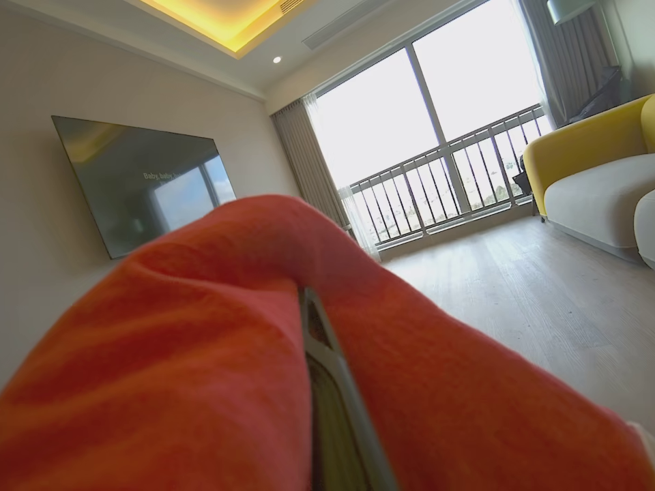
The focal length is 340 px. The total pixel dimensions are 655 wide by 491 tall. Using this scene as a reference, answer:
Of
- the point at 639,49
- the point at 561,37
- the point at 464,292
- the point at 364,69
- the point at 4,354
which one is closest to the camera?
the point at 4,354

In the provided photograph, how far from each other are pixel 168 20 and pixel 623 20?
3.050 metres

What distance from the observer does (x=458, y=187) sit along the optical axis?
345.2cm

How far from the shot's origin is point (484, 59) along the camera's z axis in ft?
10.273

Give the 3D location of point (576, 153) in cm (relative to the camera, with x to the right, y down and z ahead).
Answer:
(153.4, -57.4, 223.6)

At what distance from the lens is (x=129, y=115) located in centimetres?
199.0

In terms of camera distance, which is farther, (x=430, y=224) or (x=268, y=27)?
(x=430, y=224)

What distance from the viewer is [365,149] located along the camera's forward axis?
367.2cm

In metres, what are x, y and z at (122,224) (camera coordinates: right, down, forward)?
(-1.017, -0.103, 1.579)

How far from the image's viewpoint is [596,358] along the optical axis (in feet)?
3.383

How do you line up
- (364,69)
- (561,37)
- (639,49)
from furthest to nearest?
(364,69), (561,37), (639,49)

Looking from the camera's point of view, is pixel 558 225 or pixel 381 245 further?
pixel 381 245

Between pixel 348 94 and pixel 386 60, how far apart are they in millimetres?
473

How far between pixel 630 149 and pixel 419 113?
175.3cm

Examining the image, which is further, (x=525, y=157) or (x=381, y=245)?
(x=381, y=245)

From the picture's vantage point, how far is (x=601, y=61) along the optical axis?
2673 millimetres

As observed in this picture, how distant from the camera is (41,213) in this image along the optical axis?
1349 mm

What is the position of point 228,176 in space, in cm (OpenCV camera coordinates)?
(-79.7, -55.4, 267.0)

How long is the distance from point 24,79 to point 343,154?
9.296 feet

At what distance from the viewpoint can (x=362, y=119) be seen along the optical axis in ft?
11.879

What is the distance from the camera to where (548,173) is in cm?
235.5

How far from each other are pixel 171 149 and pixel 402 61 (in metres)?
2.454

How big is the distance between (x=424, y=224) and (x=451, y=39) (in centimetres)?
172.3
